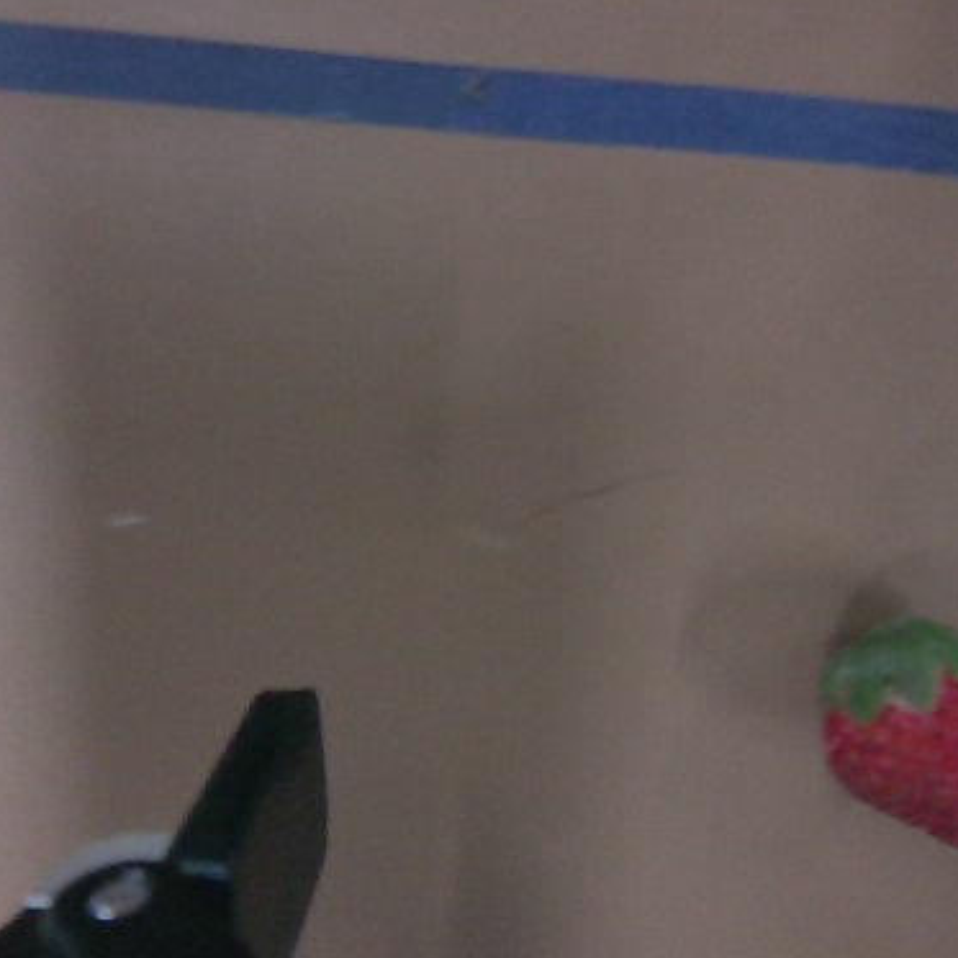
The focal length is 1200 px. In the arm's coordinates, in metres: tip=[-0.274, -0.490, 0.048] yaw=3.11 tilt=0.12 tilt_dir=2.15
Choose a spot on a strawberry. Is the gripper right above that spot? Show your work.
Strawberry: at (913, 694)
Spot straight below the gripper: (636, 578)
Gap right in the picture ≈ 0.041 m
Gap up in the picture ≈ -0.011 m
Picture right, in the arm's axes = (cos(yaw), sin(yaw)) = (cos(3.11), sin(3.11)) = (-1.000, 0.032)
Picture up, in the arm's axes = (-sin(yaw), cos(yaw)) = (-0.032, -1.000)
Move = gap right × picture right + gap up × picture up = 0.041 × (-1.000, 0.032) + (-0.011) × (-0.032, -1.000) = (-0.041, 0.012) m
Goal = tip + move = (-0.274, -0.490) + (-0.041, 0.012) = (-0.315, -0.478) m
Length of the move = √((-0.041)² + 0.012²) = 0.043 m
Lined up (within 0.02 m)? 0.043 ≥ 0.02, so no
